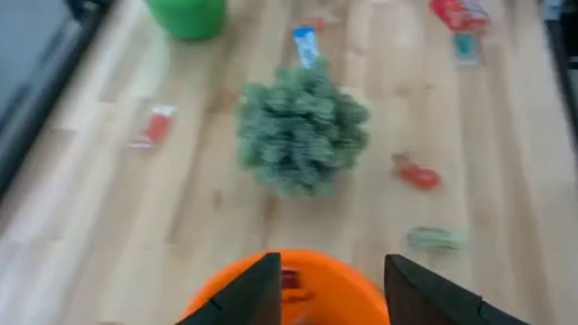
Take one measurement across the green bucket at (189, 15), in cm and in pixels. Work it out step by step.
Real span: about 10.4 cm
Edges: (155, 18), (225, 18)
Span in pixels = 225 - 155 = 70 px
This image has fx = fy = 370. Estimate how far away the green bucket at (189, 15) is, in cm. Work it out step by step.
Distance from the camera = focal length * real span / span in pixels = 370 * 10.4 / 70 = 55.0 cm
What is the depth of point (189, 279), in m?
0.41
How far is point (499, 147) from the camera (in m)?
0.48
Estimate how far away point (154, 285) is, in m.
0.41
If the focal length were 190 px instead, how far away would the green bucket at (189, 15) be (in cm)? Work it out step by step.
Distance from the camera = focal length * real span / span in pixels = 190 * 10.4 / 70 = 28.2 cm
